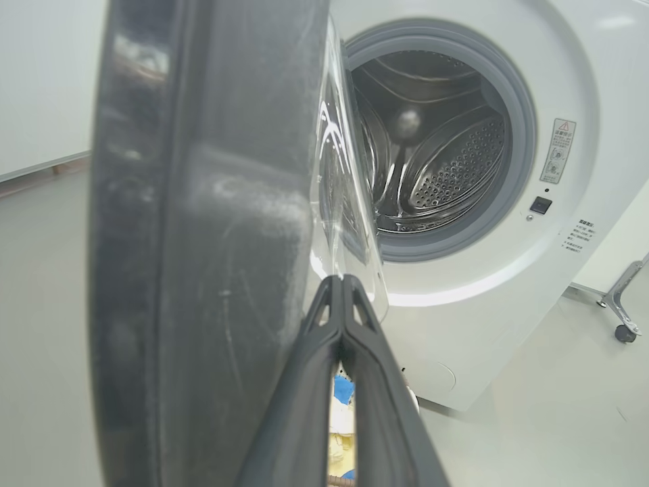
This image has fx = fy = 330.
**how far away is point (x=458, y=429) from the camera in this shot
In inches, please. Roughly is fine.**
roughly 25 in

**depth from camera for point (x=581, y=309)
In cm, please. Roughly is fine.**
roughly 113 cm

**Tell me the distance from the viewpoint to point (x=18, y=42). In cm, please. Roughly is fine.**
roughly 81 cm

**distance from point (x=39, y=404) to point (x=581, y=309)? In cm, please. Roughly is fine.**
roughly 148 cm

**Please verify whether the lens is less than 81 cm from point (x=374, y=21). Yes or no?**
yes

